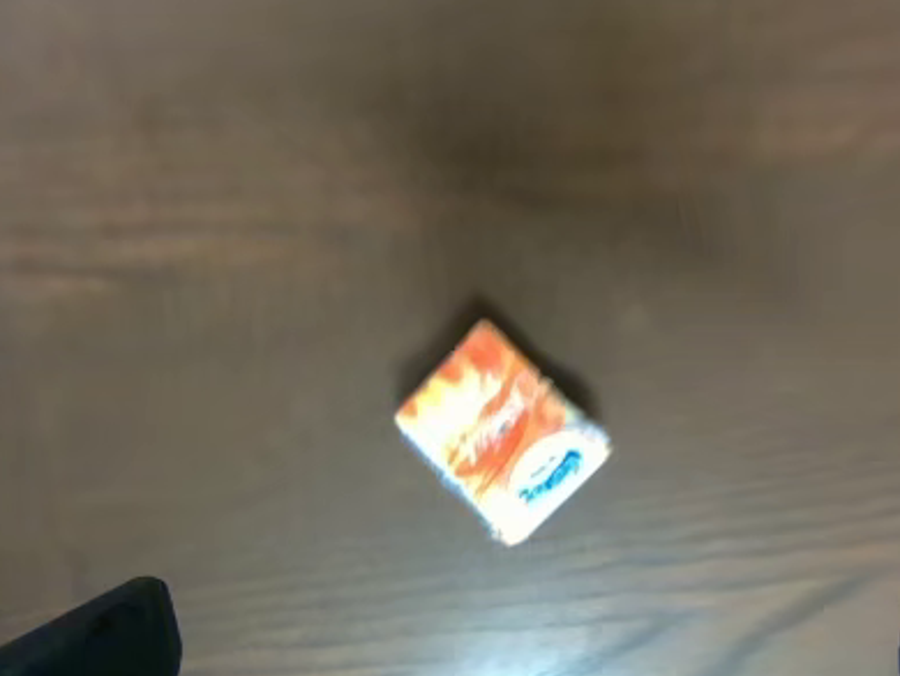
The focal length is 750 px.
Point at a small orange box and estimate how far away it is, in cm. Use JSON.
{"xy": [501, 432], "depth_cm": 28.9}
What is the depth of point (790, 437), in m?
0.318
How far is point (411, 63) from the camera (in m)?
0.332
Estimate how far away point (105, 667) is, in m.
0.082
